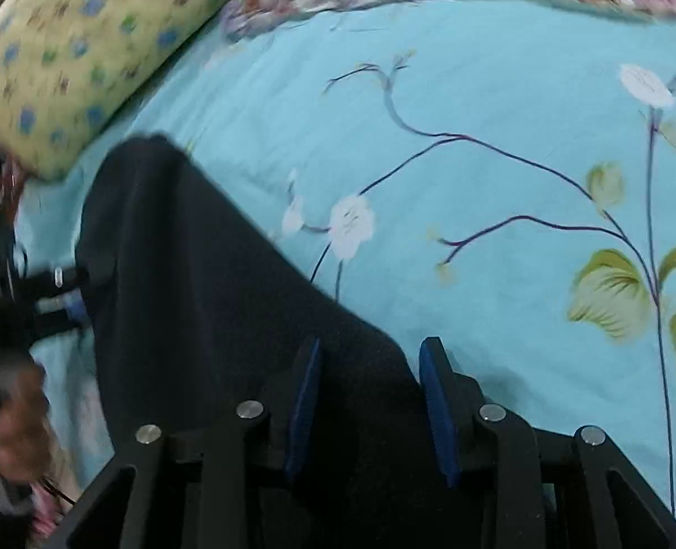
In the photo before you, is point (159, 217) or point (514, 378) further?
point (159, 217)

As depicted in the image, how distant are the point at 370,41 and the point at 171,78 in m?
0.305

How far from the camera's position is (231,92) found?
0.871ft

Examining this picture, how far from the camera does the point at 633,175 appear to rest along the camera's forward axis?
9.4 centimetres

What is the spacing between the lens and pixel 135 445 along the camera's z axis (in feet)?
0.214

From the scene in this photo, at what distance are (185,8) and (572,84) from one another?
433 mm

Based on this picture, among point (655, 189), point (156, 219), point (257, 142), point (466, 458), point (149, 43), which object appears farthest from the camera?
point (149, 43)

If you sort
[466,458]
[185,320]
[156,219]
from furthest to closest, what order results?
[156,219] → [185,320] → [466,458]

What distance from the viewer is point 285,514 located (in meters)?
0.093

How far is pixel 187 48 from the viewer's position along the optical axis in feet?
1.200

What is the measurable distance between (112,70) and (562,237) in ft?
1.590

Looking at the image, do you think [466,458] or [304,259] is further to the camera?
[304,259]

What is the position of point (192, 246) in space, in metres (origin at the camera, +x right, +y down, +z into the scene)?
(-0.075, -0.014, 0.166)

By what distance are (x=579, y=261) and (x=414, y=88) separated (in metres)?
0.125

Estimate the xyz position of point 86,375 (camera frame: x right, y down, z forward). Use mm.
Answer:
(-216, 87, 227)

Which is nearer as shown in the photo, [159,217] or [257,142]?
[159,217]

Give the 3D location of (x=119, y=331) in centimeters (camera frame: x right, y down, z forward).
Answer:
(-11.6, 3.1, 15.4)

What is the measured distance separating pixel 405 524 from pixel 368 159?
0.155 m

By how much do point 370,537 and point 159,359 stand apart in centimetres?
12.0

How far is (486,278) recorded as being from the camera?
117 mm

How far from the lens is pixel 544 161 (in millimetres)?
116

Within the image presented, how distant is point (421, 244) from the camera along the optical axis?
0.441ft

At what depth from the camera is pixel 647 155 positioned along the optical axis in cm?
9.2
